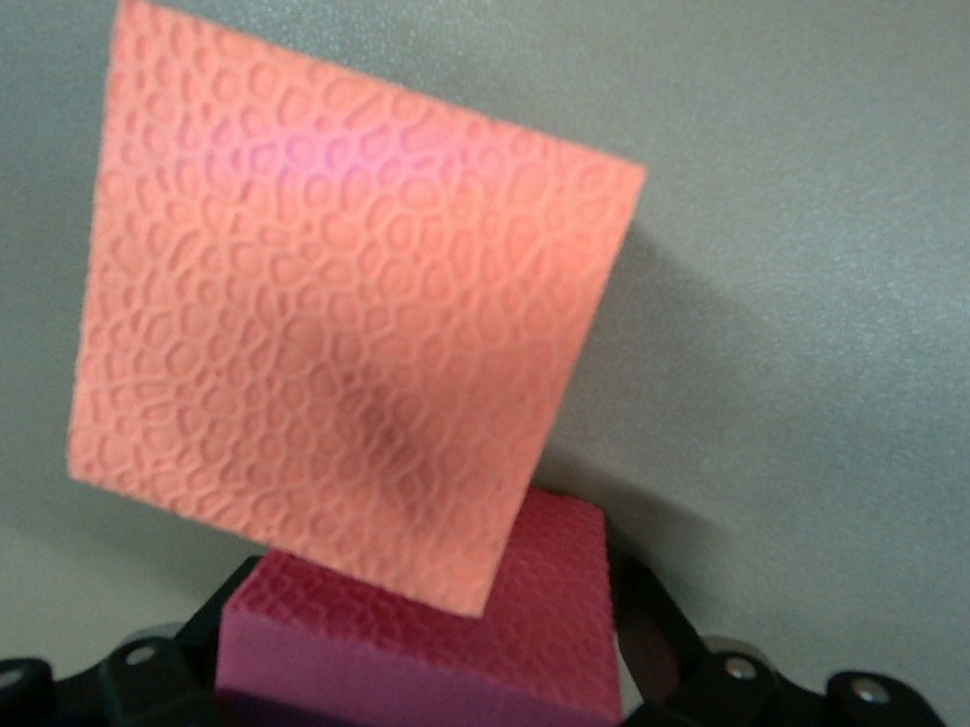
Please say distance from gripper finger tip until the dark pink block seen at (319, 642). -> 86 millimetres
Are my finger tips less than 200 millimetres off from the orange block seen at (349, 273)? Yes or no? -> Yes
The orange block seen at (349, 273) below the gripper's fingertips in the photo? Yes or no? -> No
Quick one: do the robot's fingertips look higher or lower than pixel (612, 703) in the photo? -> Higher
